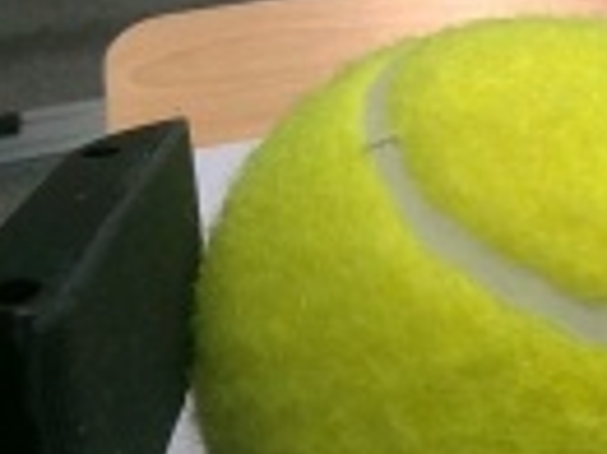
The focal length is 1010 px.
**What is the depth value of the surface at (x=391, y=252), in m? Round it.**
Estimated at 0.07m.

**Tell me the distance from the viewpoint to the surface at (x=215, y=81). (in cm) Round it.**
It's roughly 39cm from the lens.

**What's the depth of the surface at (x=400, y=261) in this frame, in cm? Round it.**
It's about 7cm away.

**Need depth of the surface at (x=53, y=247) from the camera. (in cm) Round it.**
Close to 8cm.

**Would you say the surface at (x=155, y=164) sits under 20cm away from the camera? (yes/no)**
Yes.

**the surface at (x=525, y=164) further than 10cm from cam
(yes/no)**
No.

